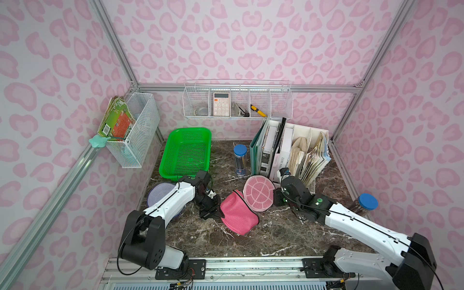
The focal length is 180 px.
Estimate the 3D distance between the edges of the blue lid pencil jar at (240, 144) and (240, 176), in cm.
20.3
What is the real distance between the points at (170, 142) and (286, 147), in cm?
70.1
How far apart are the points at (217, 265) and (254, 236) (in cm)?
19.7
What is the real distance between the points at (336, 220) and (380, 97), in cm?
71.8
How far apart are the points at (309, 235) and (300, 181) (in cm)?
39.9
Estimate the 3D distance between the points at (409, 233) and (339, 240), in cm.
26.0
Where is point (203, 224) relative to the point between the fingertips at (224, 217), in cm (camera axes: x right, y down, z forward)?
-10.7, 5.7, 7.3
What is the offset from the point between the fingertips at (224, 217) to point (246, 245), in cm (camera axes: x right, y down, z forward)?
9.9, 13.1, 1.4
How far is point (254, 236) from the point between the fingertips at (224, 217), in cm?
17.4
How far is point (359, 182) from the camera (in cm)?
103.7
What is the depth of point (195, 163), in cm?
110.5
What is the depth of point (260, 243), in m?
0.81
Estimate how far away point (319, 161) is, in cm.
80.7
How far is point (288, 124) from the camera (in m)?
0.94
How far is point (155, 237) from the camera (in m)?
0.43
